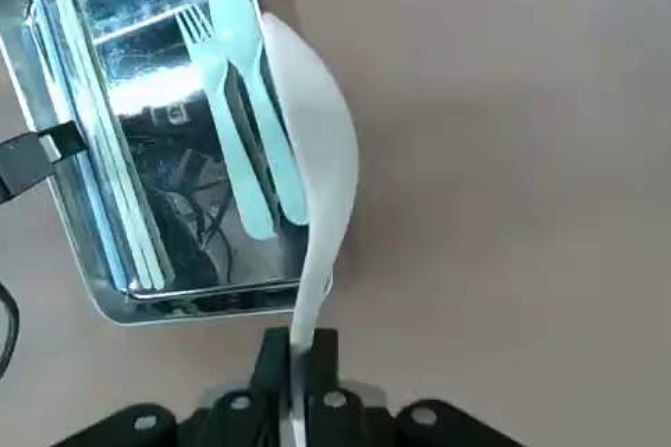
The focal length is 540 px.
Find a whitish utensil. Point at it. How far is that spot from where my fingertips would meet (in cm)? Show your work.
Where the fingertips would meet: pixel (305, 351), depth: about 15.6 cm
Whitish utensil: pixel (195, 27), depth: about 34.4 cm
Forward = object depth - fingertip depth = 34.4 - 15.6 = 18.8 cm
Right of the fingertips: about -8.0 cm
Down from the fingertips: about -14.1 cm
Total distance = sqrt(forward^2 + right^2 + down^2) = sqrt(18.8^2 + (-8.0)^2 + (-14.1)^2) = 24.8 cm
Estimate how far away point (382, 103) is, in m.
0.32
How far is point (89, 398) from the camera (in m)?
0.47
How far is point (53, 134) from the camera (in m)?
0.36
